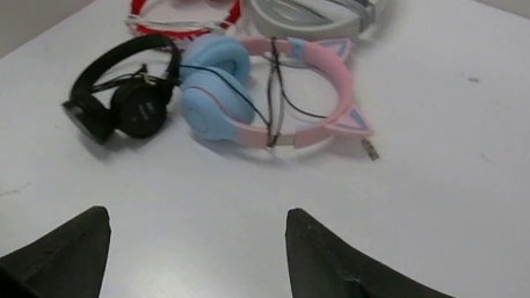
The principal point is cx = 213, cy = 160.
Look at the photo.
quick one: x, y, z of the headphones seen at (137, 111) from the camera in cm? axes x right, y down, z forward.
(-8.9, -5.7, 53.5)
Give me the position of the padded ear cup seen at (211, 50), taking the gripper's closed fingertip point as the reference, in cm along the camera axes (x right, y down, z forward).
(0.4, -14.7, 38.2)
